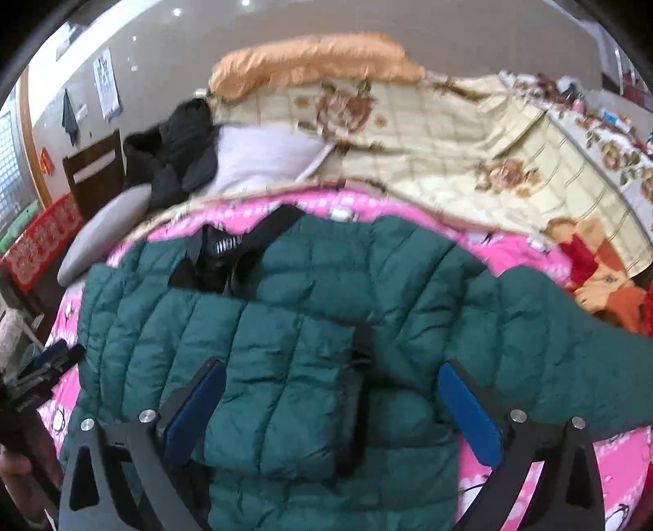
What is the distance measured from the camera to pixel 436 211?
38.2cm

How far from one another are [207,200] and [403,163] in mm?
560

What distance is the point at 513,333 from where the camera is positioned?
0.497 ft

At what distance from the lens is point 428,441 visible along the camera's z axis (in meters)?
0.148

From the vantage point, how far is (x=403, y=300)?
7.75 inches

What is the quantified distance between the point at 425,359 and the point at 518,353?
75 millimetres

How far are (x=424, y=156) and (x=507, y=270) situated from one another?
63.3 cm

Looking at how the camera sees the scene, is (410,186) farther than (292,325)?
Yes

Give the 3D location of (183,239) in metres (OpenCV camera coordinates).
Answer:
(-0.195, -0.068, 0.293)

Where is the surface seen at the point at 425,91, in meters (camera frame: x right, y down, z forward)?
(0.316, -0.650, 0.588)

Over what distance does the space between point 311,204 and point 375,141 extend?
0.477m

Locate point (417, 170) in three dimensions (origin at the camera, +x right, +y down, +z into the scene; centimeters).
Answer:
(26.8, -36.0, 66.7)

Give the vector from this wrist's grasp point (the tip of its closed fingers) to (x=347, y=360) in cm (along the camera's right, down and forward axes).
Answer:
(1.1, 0.9, 3.1)

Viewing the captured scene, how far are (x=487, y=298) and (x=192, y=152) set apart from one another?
819mm

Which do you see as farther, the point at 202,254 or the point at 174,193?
the point at 174,193

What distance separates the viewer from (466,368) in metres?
0.156

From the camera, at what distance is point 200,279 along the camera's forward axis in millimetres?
241

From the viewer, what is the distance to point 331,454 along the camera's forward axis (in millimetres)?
128

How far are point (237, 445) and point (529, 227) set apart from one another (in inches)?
21.47

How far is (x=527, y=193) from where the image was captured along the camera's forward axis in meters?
0.530

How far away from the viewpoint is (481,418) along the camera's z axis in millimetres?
66

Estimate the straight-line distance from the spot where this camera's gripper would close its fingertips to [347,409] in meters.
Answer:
0.041

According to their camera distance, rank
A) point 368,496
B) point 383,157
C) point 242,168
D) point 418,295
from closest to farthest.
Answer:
1. point 368,496
2. point 418,295
3. point 242,168
4. point 383,157

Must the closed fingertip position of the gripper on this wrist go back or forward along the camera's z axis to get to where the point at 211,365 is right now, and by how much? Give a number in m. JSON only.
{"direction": "back", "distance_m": 0.036}

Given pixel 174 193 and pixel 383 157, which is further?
pixel 383 157

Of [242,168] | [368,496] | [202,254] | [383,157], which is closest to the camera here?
[368,496]

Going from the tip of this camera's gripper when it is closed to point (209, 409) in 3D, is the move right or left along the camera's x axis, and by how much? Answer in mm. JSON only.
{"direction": "left", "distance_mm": 49}
